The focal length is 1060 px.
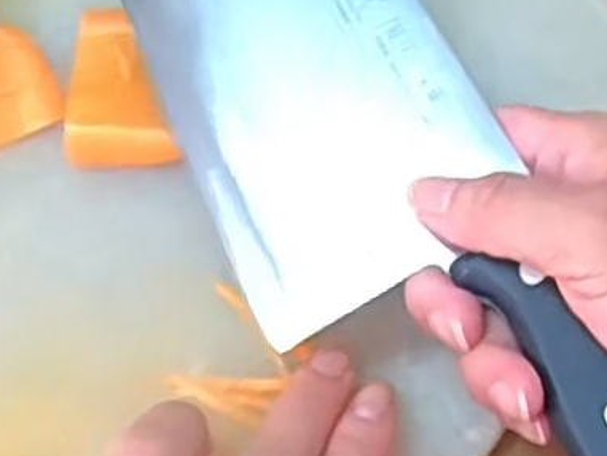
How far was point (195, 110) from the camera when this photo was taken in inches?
12.59

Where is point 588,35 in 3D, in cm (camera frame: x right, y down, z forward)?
(9.6, -6.5, 34.8)

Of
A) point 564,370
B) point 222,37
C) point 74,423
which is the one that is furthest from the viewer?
point 222,37

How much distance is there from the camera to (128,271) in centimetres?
30.7

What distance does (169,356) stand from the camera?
0.972 feet

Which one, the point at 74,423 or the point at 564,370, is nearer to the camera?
the point at 564,370

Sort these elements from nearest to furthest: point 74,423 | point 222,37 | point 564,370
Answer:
point 564,370, point 74,423, point 222,37

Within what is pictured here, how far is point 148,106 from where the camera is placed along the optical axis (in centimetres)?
33.5

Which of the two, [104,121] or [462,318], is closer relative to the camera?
[462,318]

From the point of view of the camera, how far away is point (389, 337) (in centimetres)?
29.8

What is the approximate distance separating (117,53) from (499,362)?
169 mm

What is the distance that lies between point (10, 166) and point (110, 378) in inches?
3.04

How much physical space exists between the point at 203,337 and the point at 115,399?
0.028 metres

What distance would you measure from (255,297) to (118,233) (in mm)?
50

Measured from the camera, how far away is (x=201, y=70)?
324 mm

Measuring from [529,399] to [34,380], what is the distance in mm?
134

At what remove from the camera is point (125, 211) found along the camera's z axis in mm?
317

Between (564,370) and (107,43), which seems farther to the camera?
(107,43)

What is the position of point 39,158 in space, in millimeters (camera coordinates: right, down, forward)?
(-78, -21, 330)

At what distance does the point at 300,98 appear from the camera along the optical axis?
30.9 centimetres

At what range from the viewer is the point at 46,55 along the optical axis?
1.154ft

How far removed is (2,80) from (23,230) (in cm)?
5.5

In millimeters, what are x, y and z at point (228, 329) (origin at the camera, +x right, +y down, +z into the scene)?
(-20, 28, 298)
